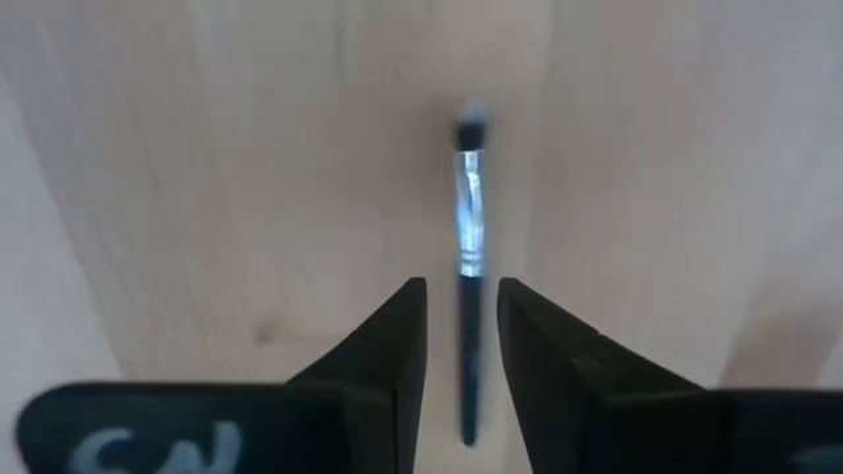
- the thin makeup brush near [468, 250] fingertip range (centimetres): 3.7
